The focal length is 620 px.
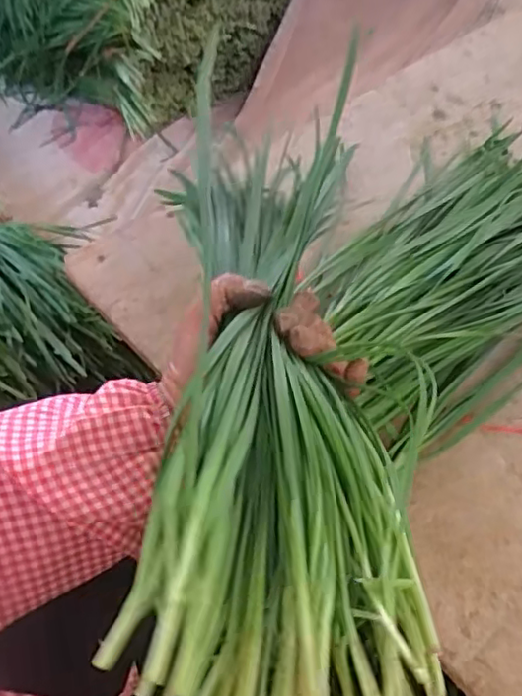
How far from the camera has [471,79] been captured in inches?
28.68

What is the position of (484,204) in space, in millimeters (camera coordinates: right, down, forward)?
(196, -120, 574)

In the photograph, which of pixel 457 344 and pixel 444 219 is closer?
pixel 457 344

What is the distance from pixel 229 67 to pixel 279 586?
47.12 inches

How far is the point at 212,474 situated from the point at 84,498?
8.1cm

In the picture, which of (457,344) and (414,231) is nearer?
(457,344)

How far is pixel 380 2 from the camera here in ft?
4.40

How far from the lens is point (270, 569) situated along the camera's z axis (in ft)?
0.94

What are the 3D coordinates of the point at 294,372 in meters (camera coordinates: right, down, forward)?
(0.018, 0.016, 0.337)

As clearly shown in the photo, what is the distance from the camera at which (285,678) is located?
0.25 meters

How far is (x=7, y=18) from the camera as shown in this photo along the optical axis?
4.263 ft

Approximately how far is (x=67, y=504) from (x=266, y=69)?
114.5 centimetres

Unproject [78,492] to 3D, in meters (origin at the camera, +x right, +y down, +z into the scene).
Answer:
(-0.094, 0.076, 0.313)

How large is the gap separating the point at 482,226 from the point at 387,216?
83 mm

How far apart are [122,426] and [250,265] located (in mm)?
129

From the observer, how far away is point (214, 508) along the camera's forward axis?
0.877 feet

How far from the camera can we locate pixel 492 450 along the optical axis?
0.46 metres

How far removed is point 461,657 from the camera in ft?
1.21

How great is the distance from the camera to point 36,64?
4.228 ft

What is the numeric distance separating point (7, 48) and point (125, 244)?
3.156 ft
